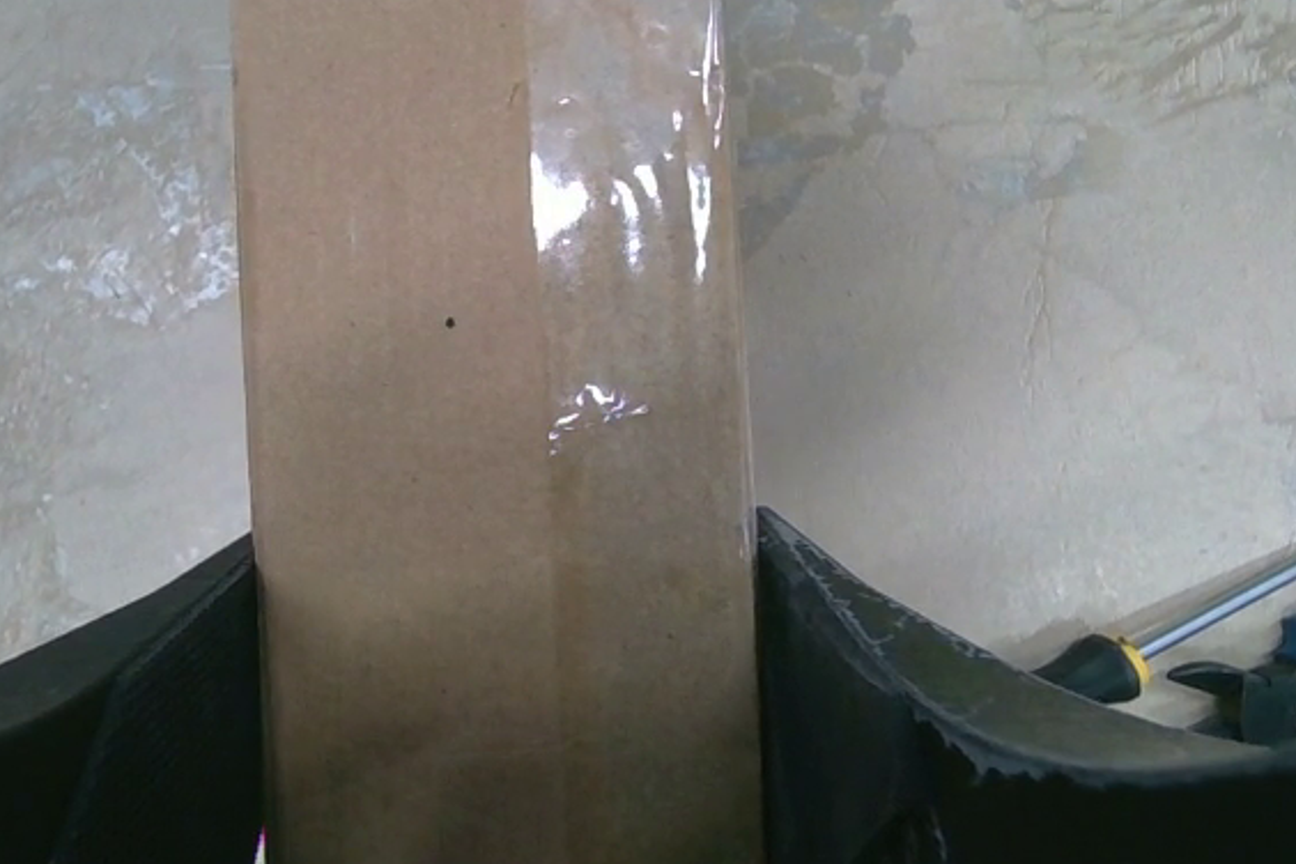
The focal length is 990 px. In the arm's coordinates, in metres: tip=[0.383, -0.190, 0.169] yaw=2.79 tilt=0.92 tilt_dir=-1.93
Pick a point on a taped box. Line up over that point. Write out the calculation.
Taped box: pixel (488, 260)
Where the gripper would land: (527, 522)
Gap right in the picture ≈ -0.004 m
Gap up in the picture ≈ 0.033 m
Picture right, in the arm's axes = (cos(yaw), sin(yaw)) = (cos(2.79), sin(2.79)) = (-0.939, 0.344)
Picture up, in the arm's axes = (-sin(yaw), cos(yaw)) = (-0.344, -0.939)
Move = gap right · picture right + gap up · picture up = -0.004 · (-0.939, 0.344) + 0.033 · (-0.344, -0.939) = (-0.008, -0.032) m
Target = tip + move = (0.383, -0.190) + (-0.008, -0.032) = (0.375, -0.222) m
Length of the move = √((-0.008)² + (-0.032)²) = 0.033 m
Already lined up (within 0.02 m)? 0.033 ≥ 0.02, so no
